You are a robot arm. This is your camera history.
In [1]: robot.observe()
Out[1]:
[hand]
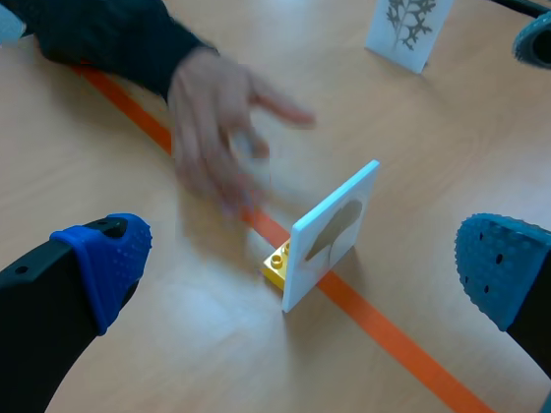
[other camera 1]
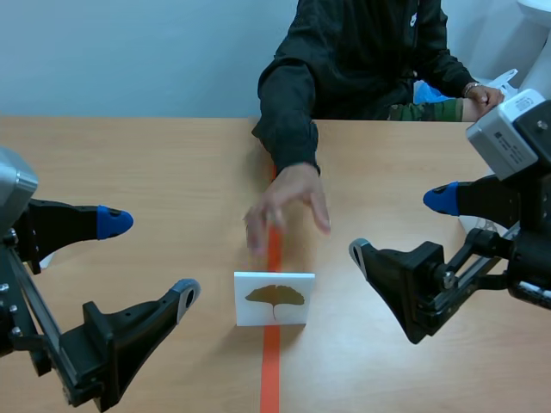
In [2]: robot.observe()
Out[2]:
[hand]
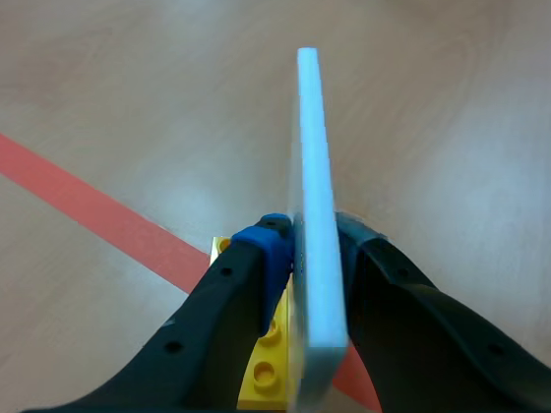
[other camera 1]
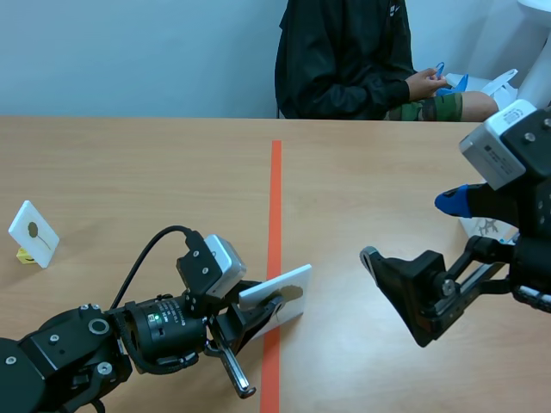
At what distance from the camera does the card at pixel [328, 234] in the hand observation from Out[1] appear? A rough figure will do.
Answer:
26 centimetres
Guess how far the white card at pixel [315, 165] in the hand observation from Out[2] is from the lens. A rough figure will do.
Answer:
10 centimetres
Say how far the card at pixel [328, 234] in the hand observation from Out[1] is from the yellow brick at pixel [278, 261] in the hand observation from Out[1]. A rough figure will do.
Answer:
6 centimetres
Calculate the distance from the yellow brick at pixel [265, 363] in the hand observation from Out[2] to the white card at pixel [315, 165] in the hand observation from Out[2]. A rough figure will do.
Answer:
7 centimetres
